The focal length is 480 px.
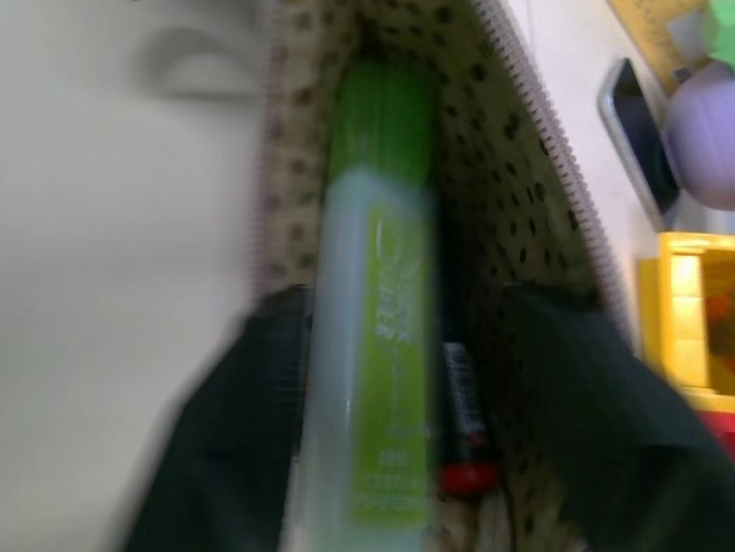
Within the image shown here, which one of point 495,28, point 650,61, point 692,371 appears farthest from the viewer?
point 650,61

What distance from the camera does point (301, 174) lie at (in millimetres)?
120

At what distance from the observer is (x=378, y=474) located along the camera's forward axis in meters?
0.10

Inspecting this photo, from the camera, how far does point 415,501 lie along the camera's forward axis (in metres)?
0.10

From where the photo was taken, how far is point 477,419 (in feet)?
0.38

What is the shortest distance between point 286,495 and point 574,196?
0.07 metres

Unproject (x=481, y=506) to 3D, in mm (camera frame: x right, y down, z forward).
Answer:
(26, 52, 110)

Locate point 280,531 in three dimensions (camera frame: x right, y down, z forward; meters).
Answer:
(-0.013, 0.038, 0.072)

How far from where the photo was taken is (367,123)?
0.12 m

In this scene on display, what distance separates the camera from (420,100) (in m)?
0.12

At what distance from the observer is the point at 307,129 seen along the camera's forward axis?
0.395 feet

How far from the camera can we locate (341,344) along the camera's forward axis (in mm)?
104

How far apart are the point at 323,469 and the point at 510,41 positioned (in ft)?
0.30

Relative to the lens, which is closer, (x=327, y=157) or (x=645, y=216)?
(x=327, y=157)

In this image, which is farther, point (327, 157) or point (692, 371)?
point (692, 371)

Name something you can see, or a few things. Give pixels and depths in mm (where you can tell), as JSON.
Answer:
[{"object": "open grey grid-lined fabric pouch", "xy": [515, 189], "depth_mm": 110}, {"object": "red marker", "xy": [464, 420]}, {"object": "light-green highlighter", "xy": [374, 346], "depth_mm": 106}]

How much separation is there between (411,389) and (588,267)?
4.4 cm
